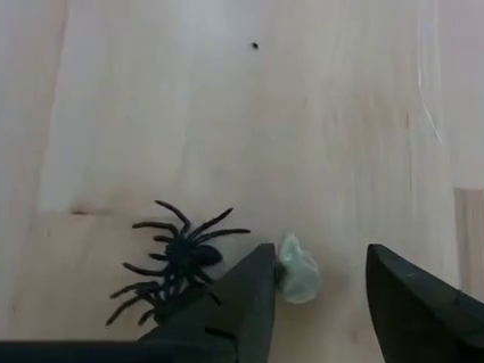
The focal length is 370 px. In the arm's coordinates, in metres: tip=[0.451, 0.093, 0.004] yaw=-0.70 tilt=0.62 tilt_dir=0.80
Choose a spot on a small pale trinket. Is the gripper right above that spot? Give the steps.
Small pale trinket: pixel (298, 271)
Going straight down, the gripper lands at: (327, 265)
Error right in the picture ≈ -0.009 m
Error up in the picture ≈ -0.002 m
Picture right, in the arm's axes = (cos(yaw), sin(yaw)) = (cos(-0.70), sin(-0.70)) = (0.765, -0.644)
Picture up, in the arm's axes = (-sin(yaw), cos(yaw)) = (0.644, 0.765)
Move = error right × picture right + error up × picture up = -0.009 × (0.765, -0.644) + (-0.002) × (0.644, 0.765) = (-0.008, 0.004) m
Goal = tip + move = (0.451, 0.093) + (-0.008, 0.004) = (0.443, 0.097) m
Distance to move = √((-0.008)² + 0.004²) = 0.009 m
Lined up (within 0.02 m)? 0.009 < 0.02, so yes
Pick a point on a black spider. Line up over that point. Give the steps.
Black spider: pixel (177, 261)
Going straight down, the gripper lands at: (327, 265)
Error right in the picture ≈ -0.044 m
Error up in the picture ≈ 0.001 m
Picture right, in the arm's axes = (cos(yaw), sin(yaw)) = (cos(-0.70), sin(-0.70)) = (0.765, -0.644)
Picture up, in the arm's axes = (-sin(yaw), cos(yaw)) = (0.644, 0.765)
Move = error right × picture right + error up × picture up = -0.044 × (0.765, -0.644) + 0.001 × (0.644, 0.765) = (-0.033, 0.029) m
Goal = tip + move = (0.451, 0.093) + (-0.033, 0.029) = (0.418, 0.122) m
Distance to move = √((-0.033)² + 0.029²) = 0.044 m
Lined up already (within 0.02 m)? 0.044 ≥ 0.02, so no
